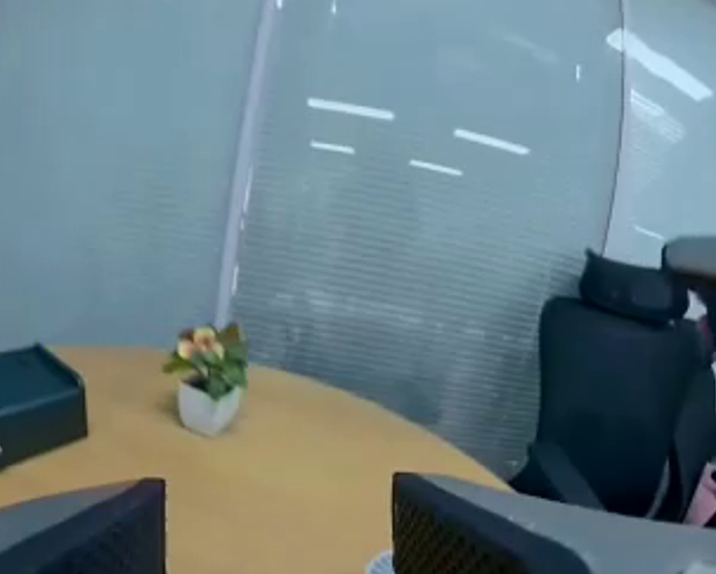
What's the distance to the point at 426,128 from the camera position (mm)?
949
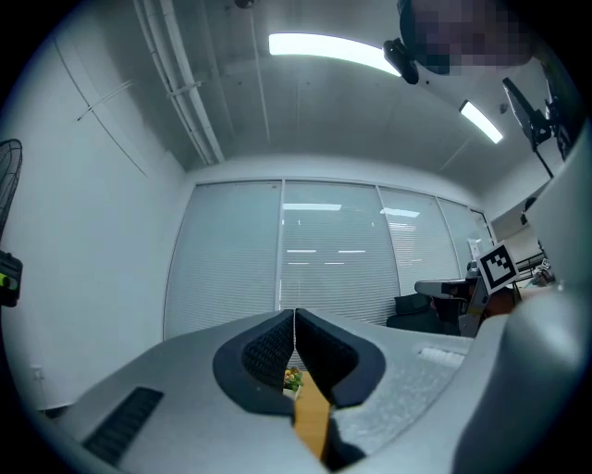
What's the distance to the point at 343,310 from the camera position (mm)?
1026
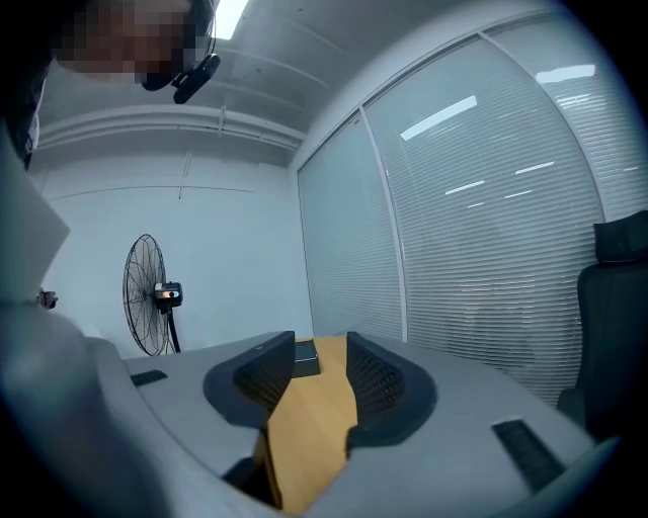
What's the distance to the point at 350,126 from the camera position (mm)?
1083
